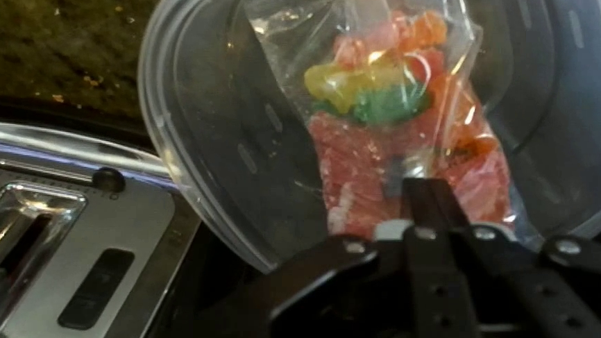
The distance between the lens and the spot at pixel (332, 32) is 16.8 cm.
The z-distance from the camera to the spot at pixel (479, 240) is 12.2 cm.
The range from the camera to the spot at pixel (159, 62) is 16.3 cm.
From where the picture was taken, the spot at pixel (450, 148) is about 16.2 cm away.
